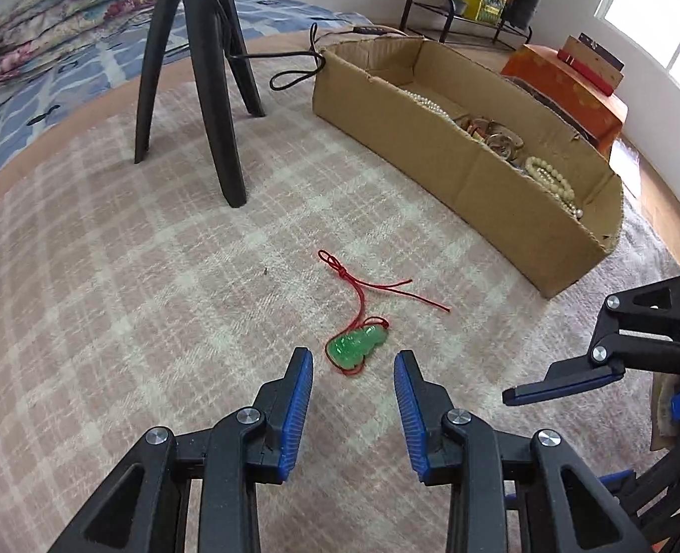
1. Is the camera closer to the point at 136,188 than to the point at 170,291?
no
2. Tell me the distance between the camera and the point at 567,295. [centimetres]
18.9 centimetres
3. Quick one: the point at 591,351 or the point at 109,334, which is farther out from the camera?
the point at 109,334
4. Could you estimate how far the point at 597,231 is from the camera? [centimetres]
17.4 centimetres
